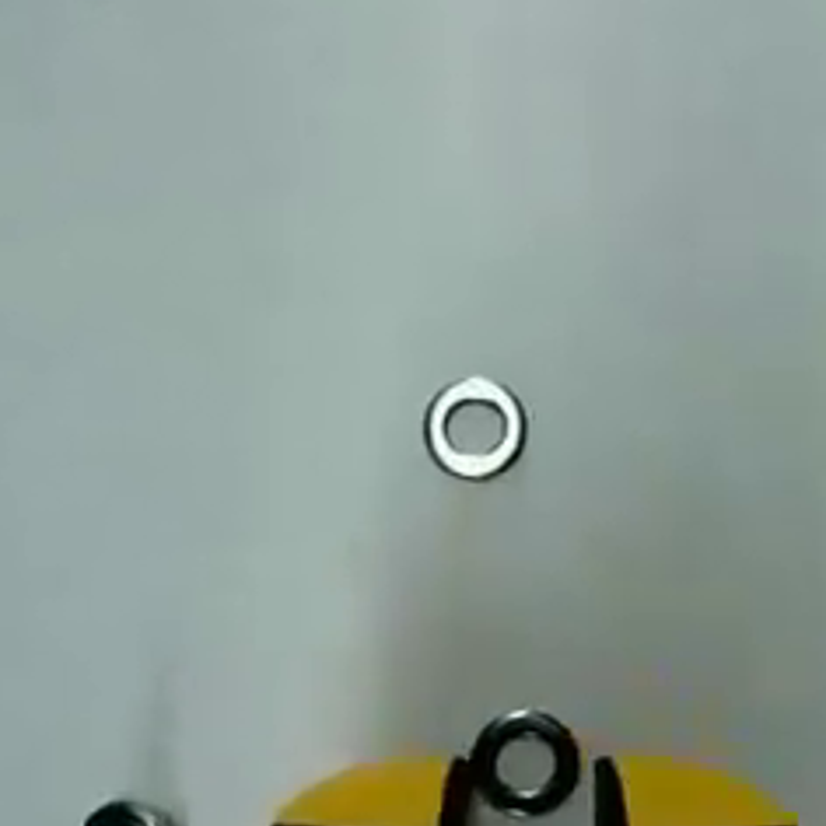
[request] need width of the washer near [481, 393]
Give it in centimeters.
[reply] 1.9 cm.
